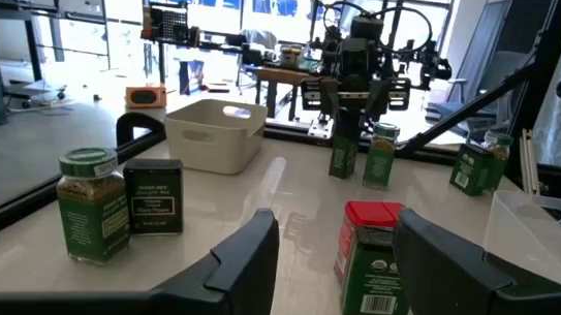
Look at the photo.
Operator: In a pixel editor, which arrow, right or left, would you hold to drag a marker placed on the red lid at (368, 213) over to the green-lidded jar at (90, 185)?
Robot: Left.
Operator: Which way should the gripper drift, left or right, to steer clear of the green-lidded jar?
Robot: Right.
